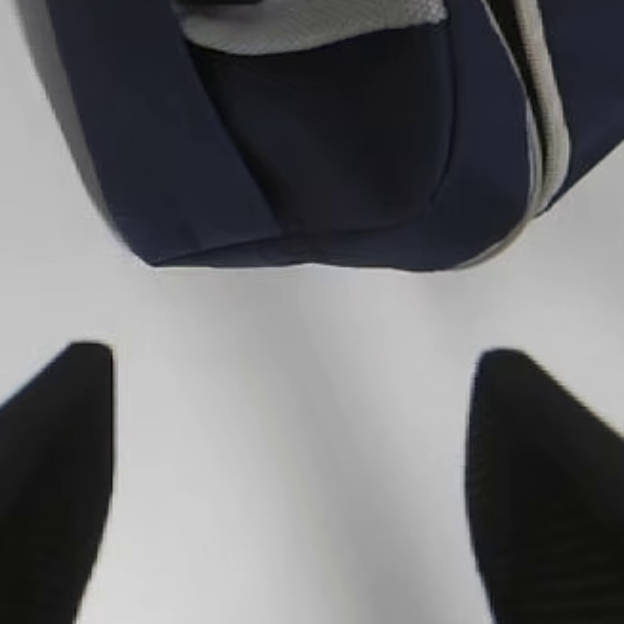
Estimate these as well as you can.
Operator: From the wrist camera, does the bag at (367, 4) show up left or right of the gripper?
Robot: Looks like right.
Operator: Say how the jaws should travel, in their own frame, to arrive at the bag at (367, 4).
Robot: Move the gripper 1.9 centimeters right, 2.9 centimeters up and 15.2 centimeters forward.
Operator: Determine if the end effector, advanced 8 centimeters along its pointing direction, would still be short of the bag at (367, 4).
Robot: yes
